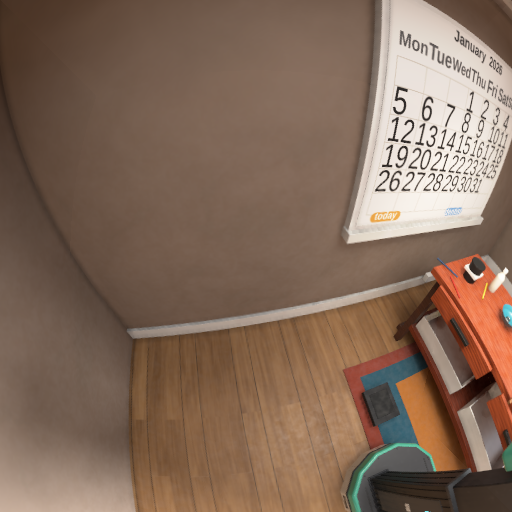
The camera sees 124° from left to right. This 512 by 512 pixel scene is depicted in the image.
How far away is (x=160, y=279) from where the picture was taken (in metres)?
1.302

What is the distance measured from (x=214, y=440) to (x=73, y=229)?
1.466 m

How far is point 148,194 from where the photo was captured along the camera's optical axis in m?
0.936

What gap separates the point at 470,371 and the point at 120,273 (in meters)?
2.423

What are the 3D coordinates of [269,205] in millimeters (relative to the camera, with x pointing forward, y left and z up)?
(1100, -64, 239)

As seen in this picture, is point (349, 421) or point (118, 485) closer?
point (118, 485)

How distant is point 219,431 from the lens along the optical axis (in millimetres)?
1196

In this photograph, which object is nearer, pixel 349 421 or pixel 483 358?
pixel 483 358

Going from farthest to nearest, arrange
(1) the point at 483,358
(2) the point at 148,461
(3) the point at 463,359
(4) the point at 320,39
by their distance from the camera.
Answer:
(3) the point at 463,359 → (2) the point at 148,461 → (1) the point at 483,358 → (4) the point at 320,39

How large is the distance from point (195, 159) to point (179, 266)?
2.019 ft

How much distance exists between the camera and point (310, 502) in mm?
821

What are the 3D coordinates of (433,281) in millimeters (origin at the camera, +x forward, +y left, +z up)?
(1999, -1874, -269)

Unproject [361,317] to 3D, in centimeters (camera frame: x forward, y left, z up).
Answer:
(178.1, -87.4, -50.9)

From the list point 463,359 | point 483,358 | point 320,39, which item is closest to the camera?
point 320,39

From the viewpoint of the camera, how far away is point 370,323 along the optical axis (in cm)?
173.3

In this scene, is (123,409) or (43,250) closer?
(43,250)

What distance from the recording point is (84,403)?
2.716 ft

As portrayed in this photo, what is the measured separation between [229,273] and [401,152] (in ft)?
3.757

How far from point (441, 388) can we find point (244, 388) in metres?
1.348

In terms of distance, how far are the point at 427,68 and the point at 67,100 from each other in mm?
1509

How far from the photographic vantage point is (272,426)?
48.06 inches

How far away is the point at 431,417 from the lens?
107.4cm

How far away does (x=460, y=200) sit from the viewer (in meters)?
1.217
